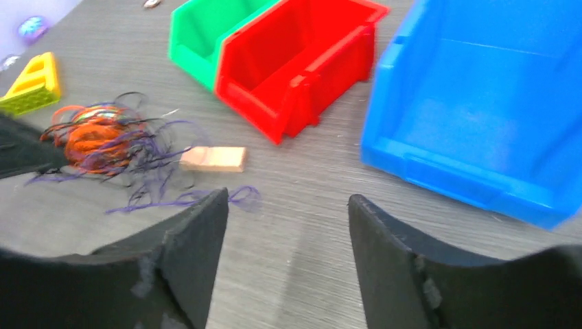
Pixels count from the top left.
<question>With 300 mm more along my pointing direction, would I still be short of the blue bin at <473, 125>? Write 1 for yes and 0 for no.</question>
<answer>0</answer>
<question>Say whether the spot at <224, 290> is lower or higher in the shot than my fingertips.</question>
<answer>The spot at <224, 290> is lower in the shot.</answer>
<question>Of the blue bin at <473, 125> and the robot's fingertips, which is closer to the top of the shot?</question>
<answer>The blue bin at <473, 125> is closer to the top edge than the robot's fingertips.</answer>
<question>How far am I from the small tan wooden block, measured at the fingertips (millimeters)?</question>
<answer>209 mm, roughly.</answer>
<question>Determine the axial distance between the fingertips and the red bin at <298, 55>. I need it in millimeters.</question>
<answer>I'd say 294 mm.</answer>
